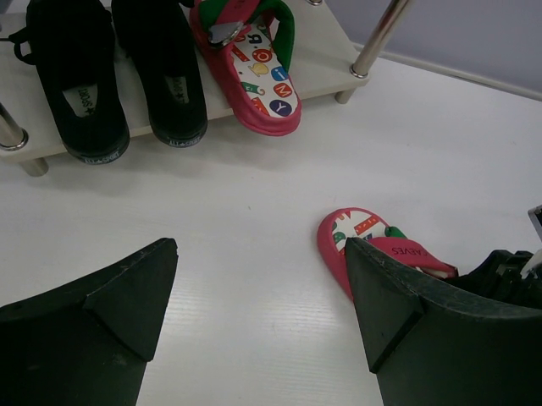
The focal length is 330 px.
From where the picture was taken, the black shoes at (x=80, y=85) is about 0.355 metres away.
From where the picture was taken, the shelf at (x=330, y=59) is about 0.502 metres away.
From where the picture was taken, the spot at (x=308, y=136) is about 0.519 metres away.
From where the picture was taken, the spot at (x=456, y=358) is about 0.063 metres away.
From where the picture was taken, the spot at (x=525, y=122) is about 0.663 metres away.
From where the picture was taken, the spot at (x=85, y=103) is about 0.351 metres away.
